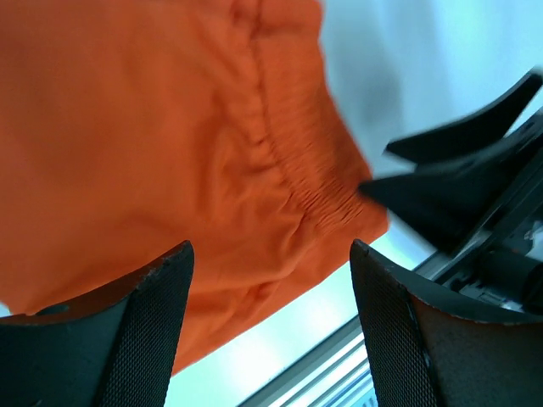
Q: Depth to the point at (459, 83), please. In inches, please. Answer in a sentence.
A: The estimated depth of the point at (459, 83) from the camera is 14.3 inches.
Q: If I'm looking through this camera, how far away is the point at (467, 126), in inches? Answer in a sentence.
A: From the lens, the point at (467, 126) is about 10.2 inches away.
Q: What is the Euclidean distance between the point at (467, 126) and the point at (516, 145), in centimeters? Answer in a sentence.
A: As the crow flies, the point at (467, 126) to the point at (516, 145) is 7.8 centimeters.
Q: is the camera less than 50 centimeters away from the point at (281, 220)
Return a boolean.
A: True
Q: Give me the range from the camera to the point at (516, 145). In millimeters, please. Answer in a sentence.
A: The estimated depth of the point at (516, 145) from the camera is 186 millimeters.
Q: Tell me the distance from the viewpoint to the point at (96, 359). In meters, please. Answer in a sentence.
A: In camera coordinates, the point at (96, 359) has a depth of 0.068 meters.
